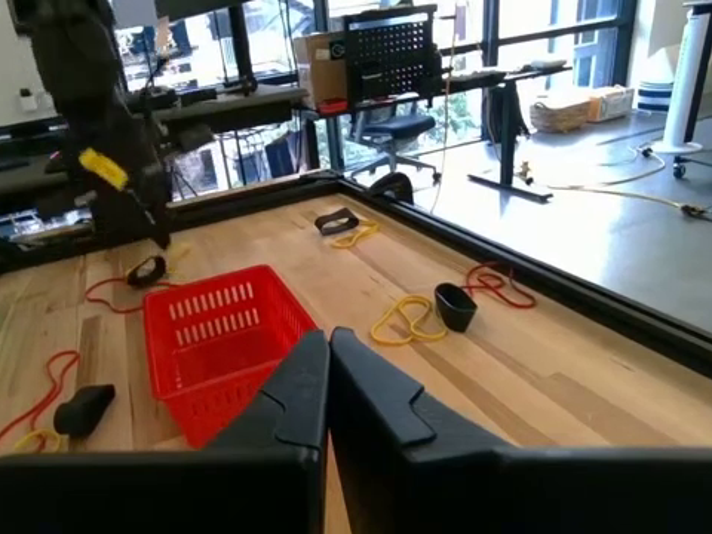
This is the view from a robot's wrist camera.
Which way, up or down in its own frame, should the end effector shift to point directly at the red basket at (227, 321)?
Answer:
down
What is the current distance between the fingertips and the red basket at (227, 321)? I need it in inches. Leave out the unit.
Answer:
13.0
